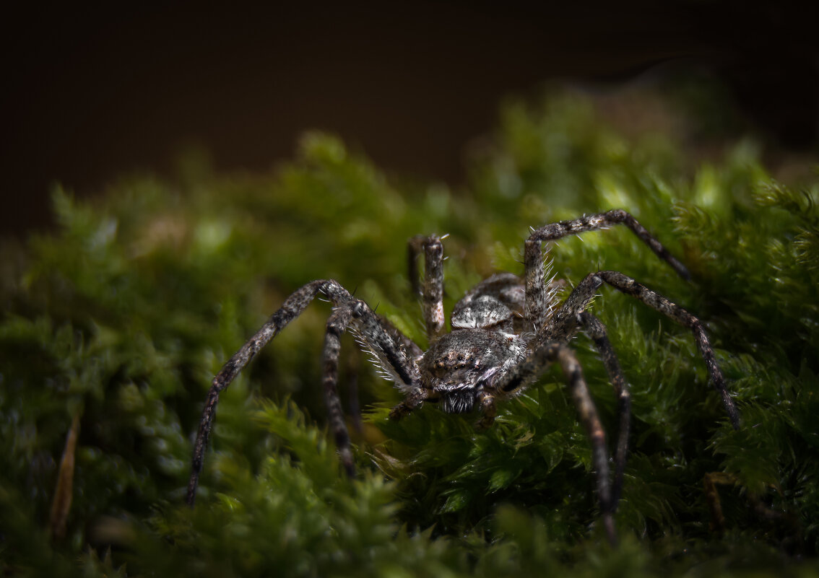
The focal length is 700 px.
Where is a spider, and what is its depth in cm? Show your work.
Pixel: (482, 345)
Endpoints: (215, 377), (703, 328)
Apparent span = sqrt((703 - 215)**2 + (377 - 328)**2) = 490 px
Real span ~ 2.3 cm
Distance from the camera = focal length * real span / apparent span = 700 * 2.3 / 490 = 3.3 cm
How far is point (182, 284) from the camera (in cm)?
4.3
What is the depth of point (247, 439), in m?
0.034
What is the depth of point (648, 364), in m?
0.030
